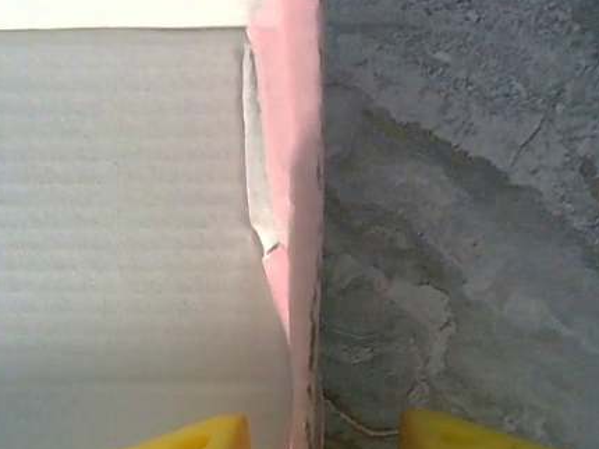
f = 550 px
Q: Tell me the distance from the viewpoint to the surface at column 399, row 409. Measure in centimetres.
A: around 10.4 centimetres
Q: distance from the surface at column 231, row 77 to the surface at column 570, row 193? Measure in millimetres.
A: around 69 millimetres
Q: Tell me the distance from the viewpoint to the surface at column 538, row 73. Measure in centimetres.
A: around 10.0 centimetres
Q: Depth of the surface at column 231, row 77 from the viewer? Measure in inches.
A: around 4.3 inches
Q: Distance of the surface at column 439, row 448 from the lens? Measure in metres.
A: around 0.074 metres
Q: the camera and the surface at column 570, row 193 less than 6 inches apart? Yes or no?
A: yes
